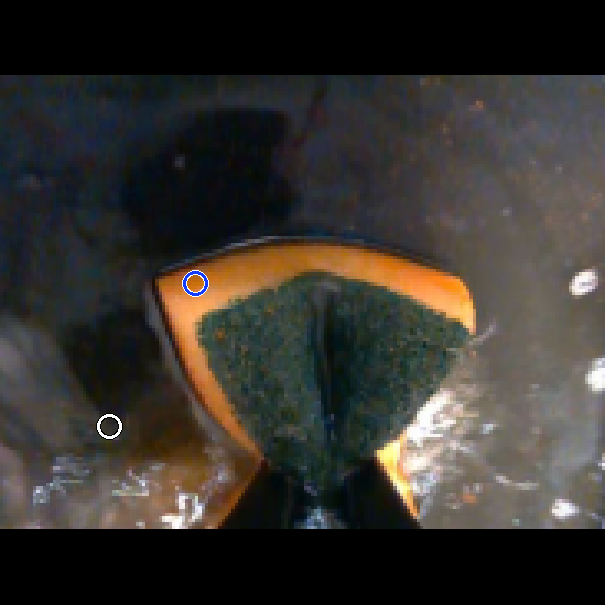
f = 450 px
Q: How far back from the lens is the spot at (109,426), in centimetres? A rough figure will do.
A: 9 cm.
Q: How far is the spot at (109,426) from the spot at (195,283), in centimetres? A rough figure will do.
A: 4 cm.
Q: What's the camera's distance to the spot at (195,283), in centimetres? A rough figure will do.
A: 8 cm.
